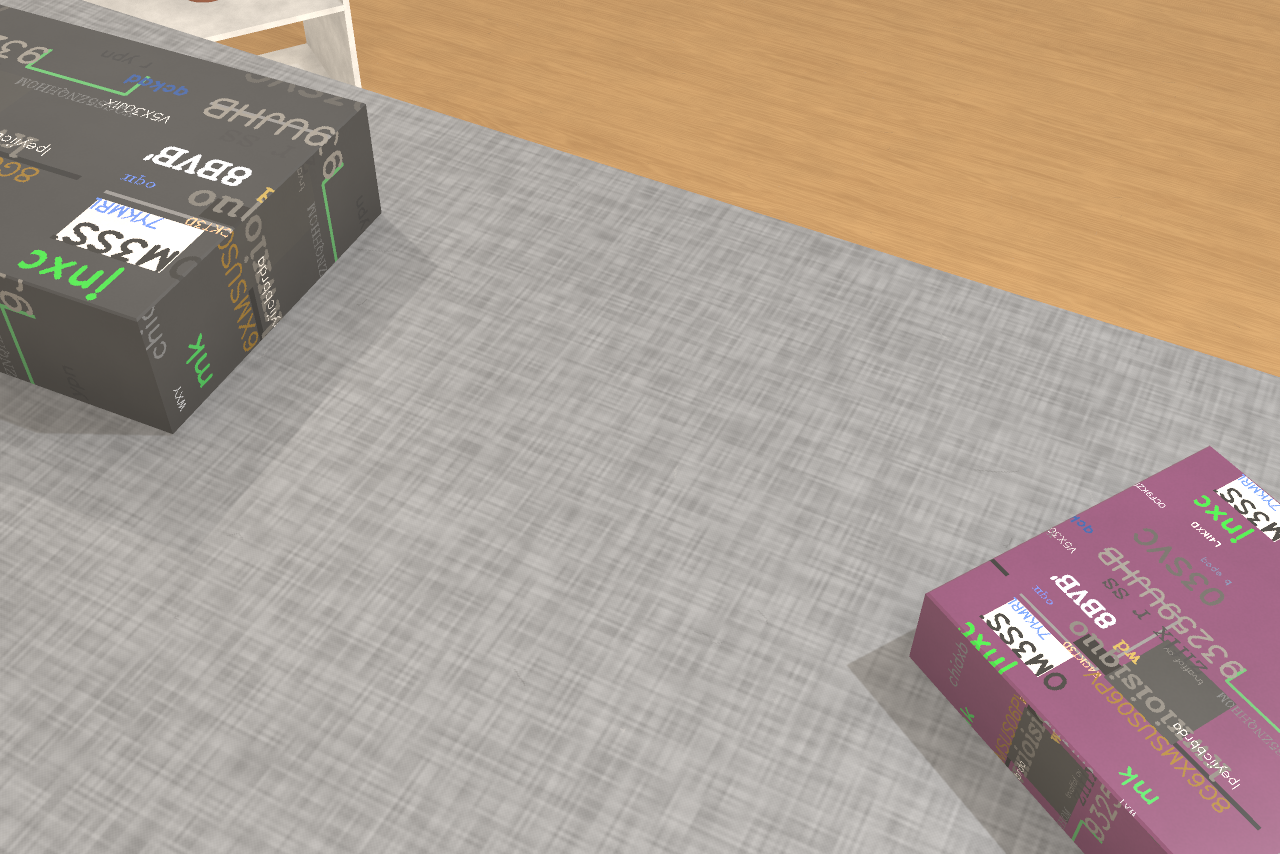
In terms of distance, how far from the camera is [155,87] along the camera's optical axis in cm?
60.0

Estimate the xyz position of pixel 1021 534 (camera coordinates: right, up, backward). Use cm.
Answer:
(13.7, -3.9, -50.9)

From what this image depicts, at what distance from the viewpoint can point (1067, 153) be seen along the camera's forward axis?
6.770 feet

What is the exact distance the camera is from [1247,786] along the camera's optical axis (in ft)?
1.308

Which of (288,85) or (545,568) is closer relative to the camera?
(545,568)

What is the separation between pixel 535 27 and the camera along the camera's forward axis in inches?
90.21

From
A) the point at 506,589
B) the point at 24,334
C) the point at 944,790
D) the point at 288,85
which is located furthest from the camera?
the point at 288,85

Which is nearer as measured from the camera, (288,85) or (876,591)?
(876,591)

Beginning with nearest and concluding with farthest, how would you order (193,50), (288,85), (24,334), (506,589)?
(506,589), (24,334), (288,85), (193,50)

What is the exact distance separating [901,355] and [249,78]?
0.301 m

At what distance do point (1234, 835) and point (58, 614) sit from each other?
0.374 meters

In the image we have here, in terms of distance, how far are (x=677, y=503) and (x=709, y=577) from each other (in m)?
0.036

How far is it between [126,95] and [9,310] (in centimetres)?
12.0

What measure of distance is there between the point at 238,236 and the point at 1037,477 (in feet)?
1.034

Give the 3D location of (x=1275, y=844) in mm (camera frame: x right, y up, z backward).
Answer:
(174, -114, -386)

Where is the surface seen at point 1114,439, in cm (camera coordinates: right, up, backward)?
(18.2, -0.5, -54.3)

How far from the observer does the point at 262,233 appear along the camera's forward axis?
552mm

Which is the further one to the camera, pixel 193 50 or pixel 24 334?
pixel 193 50

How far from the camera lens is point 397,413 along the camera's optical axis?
21.57 inches

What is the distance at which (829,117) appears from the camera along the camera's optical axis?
2121mm

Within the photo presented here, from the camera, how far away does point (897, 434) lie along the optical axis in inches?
21.40

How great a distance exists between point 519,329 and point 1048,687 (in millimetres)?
264

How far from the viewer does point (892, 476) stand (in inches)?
20.80
